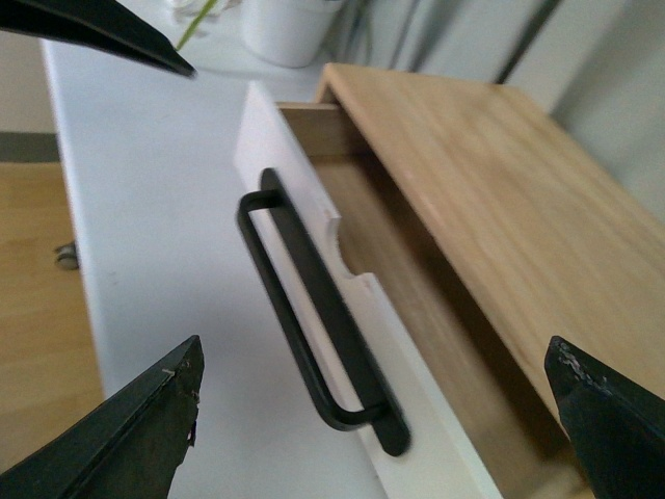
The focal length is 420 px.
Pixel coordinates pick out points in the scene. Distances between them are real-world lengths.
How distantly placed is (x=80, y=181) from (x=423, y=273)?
0.37 metres

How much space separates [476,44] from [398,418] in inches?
20.38

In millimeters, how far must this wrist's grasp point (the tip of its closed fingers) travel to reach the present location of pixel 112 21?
159

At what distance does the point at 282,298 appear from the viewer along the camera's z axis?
0.828 ft

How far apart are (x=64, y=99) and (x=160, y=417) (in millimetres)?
568

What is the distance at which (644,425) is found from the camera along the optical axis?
7.1 cm

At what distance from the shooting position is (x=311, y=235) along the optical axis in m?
0.27

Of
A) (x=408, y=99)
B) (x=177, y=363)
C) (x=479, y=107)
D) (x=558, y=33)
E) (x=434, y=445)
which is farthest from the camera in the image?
(x=558, y=33)

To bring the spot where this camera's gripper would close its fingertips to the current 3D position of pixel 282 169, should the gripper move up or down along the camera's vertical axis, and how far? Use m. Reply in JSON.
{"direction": "up", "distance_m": 0.083}

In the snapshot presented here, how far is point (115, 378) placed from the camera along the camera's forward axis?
33.4 centimetres

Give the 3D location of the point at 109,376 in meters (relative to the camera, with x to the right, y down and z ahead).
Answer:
(-0.182, 0.100, 0.334)

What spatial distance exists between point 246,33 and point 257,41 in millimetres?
30

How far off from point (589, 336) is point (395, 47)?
0.59m

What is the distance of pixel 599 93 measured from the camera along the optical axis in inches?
17.44

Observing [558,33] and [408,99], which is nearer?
[408,99]

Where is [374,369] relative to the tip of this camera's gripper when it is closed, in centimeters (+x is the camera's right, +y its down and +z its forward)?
(1.5, 4.0, 12.4)

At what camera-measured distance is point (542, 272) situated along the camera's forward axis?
27.1 cm

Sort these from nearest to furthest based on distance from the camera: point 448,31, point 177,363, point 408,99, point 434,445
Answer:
point 177,363
point 434,445
point 408,99
point 448,31

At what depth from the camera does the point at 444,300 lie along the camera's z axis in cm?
34.0

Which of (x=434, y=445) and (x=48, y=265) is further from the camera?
(x=48, y=265)

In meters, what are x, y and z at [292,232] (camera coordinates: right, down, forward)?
(-0.027, -0.015, 0.277)

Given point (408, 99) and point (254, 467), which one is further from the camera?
point (408, 99)

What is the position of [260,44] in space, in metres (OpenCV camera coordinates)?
(-0.129, -0.374, 0.731)

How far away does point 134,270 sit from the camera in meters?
0.40

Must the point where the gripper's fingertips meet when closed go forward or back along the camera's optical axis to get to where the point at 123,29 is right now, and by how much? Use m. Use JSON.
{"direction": "forward", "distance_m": 0.062}

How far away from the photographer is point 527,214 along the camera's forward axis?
31.4 cm

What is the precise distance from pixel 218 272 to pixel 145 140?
0.21 metres
